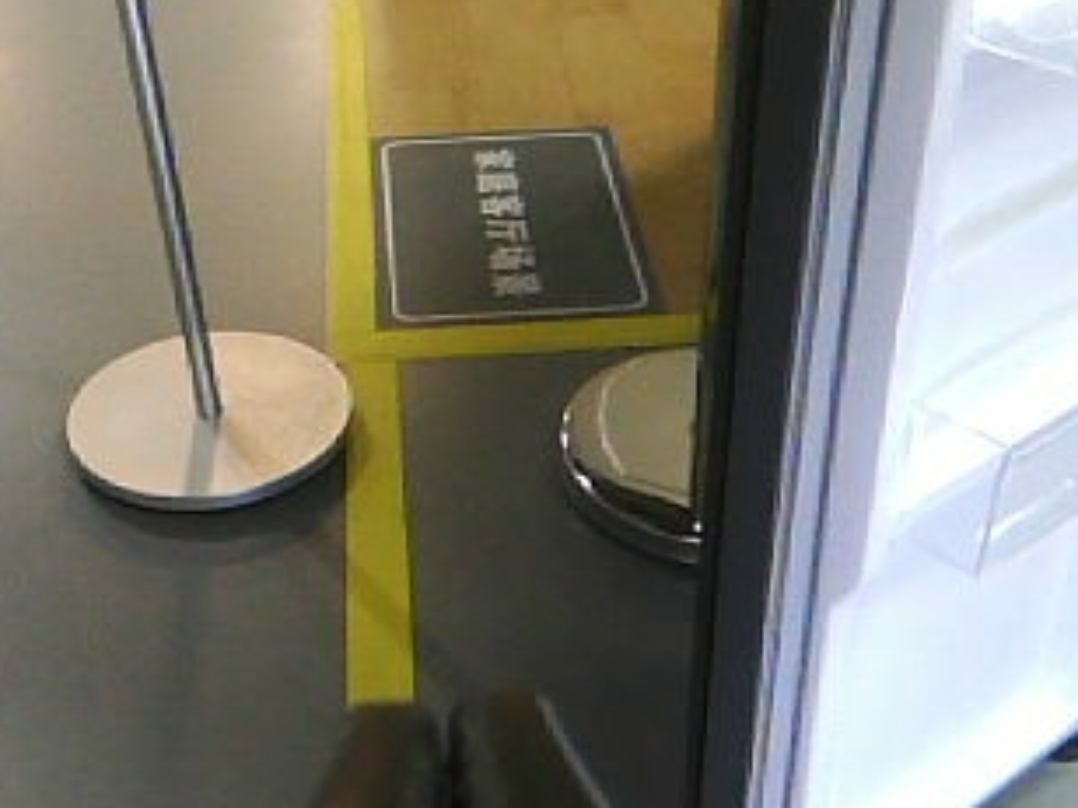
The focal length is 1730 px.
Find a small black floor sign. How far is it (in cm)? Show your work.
Position in the image: (512, 229)
Endpoints: (380, 233), (631, 220)
Apparent size = sqrt((631 - 380)^2 + (233 - 220)^2) = 251 px
Real size ≈ 29.1 cm
Depth = focal length * real size / apparent size = 1730 * 29.1 / 251 = 200.6 cm
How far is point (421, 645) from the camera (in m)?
1.420
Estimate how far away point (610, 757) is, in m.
1.310
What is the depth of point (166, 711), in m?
1.369
